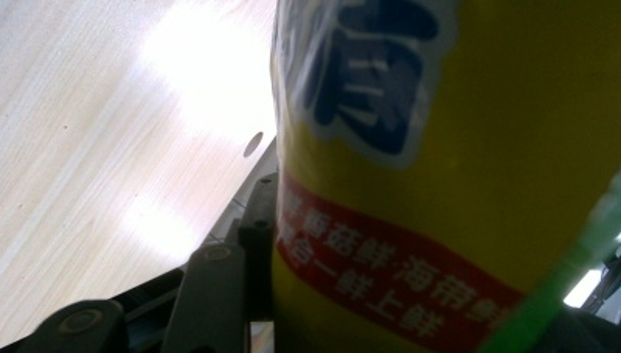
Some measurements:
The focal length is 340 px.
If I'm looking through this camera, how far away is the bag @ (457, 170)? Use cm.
Roughly 5 cm
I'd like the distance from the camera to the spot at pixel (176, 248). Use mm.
Roughly 533 mm
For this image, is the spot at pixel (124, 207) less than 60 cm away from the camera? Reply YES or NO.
YES
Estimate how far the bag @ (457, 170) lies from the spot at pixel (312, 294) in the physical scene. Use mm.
Roughly 34 mm
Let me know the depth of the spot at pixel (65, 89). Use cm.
Roughly 19 cm
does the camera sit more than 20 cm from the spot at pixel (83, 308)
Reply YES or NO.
NO
